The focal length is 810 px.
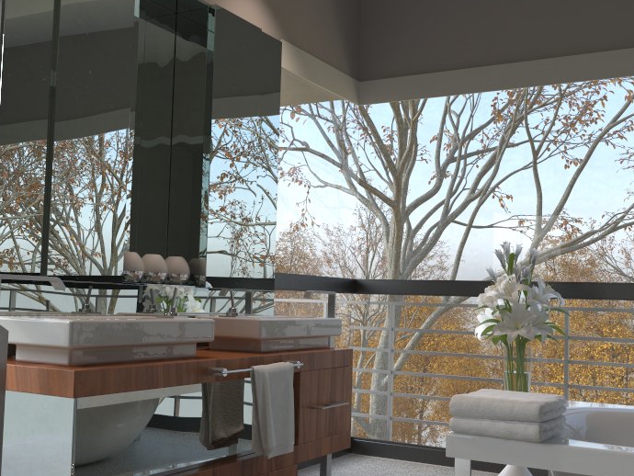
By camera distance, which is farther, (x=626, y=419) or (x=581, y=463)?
(x=626, y=419)

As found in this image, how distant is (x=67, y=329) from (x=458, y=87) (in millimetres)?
3095

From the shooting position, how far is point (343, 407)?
12.9ft

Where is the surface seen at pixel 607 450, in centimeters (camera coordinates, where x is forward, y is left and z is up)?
(253, -90, -66)

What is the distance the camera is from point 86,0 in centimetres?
309

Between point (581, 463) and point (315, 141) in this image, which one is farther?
point (315, 141)

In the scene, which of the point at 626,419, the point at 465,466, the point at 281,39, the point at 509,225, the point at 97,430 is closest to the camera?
the point at 97,430

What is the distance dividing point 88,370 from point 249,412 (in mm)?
992

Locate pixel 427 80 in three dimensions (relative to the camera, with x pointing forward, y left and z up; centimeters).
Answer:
(496, -67, 95)

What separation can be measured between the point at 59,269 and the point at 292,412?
1099 millimetres

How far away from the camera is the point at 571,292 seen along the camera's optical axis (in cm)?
449

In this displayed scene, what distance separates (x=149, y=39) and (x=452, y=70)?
1955mm

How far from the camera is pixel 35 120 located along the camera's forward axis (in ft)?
9.47

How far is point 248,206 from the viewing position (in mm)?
4034

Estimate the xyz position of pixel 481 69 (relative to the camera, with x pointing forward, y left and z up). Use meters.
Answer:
(4.80, -0.96, 0.98)

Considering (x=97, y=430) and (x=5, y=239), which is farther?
(x=5, y=239)

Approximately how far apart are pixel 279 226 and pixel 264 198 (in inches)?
90.8

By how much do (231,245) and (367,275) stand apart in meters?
41.0

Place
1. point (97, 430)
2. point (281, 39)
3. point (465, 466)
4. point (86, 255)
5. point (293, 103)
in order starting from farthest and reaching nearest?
point (293, 103)
point (281, 39)
point (86, 255)
point (465, 466)
point (97, 430)

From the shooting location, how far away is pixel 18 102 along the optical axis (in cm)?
282

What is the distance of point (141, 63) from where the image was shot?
371 centimetres

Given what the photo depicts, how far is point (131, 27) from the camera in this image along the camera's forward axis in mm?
3310

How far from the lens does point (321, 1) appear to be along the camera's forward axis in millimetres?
4777
